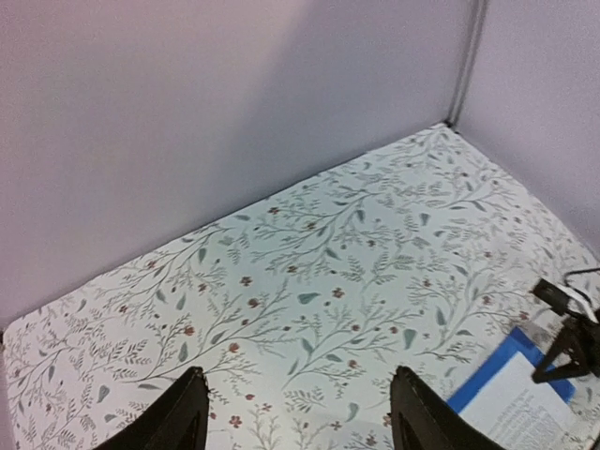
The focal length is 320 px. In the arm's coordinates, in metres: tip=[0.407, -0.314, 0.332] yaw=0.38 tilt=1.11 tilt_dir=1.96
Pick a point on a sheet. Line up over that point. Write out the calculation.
Sheet: pixel (403, 257)
Spot straight below the gripper: (305, 425)
Error right in the image ≈ 0.163 m
Error up in the image ≈ 0.250 m
Image right, in the arm's axes = (cos(yaw), sin(yaw)) = (cos(0.38), sin(0.38)) = (0.929, 0.371)
Image up, in the arm's axes = (-sin(yaw), cos(yaw)) = (-0.371, 0.929)
Move = error right × image right + error up × image up = 0.163 × (0.929, 0.371) + 0.250 × (-0.371, 0.929) = (0.059, 0.293) m
Target = tip + move = (0.407, -0.314) + (0.059, 0.293) = (0.466, -0.021) m
Distance to move = √(0.059² + 0.293²) = 0.299 m
Lined up to begin with (within 0.02 m)? 0.299 ≥ 0.02, so no
